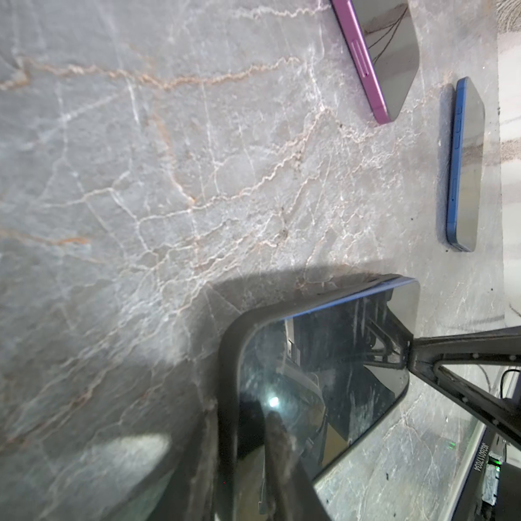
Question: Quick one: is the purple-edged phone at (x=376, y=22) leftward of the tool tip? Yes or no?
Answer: no

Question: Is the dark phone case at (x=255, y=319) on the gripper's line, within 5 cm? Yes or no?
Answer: yes

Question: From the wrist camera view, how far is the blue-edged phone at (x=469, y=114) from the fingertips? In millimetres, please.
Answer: around 336 mm

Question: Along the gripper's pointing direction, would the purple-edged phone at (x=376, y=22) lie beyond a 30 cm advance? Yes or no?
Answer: no

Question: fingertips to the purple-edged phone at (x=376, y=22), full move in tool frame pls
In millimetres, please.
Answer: right by 79 mm, up by 123 mm, forward by 130 mm

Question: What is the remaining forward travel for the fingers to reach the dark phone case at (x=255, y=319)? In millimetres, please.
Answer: around 16 mm

